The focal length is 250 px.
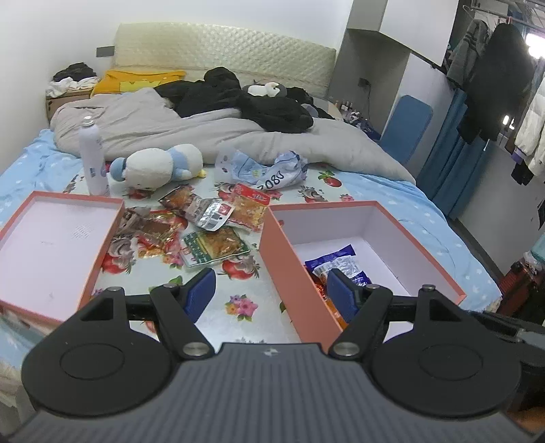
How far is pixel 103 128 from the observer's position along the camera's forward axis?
0.789m

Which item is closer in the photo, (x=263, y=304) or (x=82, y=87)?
(x=263, y=304)

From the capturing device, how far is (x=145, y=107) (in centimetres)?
95.8

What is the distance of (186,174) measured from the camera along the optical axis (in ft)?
2.188

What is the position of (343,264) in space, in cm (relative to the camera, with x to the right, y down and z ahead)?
(14.6, 10.7, 51.2)

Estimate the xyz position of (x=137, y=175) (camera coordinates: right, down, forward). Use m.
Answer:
(-0.340, -0.096, 0.572)

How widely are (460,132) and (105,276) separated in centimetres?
183.0

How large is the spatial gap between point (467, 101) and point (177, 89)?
1.608 meters

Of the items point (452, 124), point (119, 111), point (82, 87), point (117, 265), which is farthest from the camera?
point (452, 124)

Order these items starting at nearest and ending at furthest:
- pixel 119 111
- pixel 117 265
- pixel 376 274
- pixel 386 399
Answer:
pixel 386 399
pixel 117 265
pixel 376 274
pixel 119 111

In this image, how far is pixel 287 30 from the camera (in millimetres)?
1734

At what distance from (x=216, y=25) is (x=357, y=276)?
202.6cm

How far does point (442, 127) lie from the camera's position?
6.711 ft

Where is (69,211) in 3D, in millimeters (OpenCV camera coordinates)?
(-524, -7, 502)

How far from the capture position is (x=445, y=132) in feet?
6.674

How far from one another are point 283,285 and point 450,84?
249.3cm

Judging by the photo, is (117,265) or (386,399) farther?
(117,265)

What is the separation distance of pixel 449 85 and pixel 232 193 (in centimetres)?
236.8

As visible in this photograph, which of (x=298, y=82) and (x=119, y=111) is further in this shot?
(x=298, y=82)

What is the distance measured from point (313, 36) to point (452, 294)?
7.212ft

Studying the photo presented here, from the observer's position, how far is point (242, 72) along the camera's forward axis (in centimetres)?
183.1

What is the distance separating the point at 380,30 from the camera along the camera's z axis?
1371 mm

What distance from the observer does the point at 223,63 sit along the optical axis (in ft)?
5.787
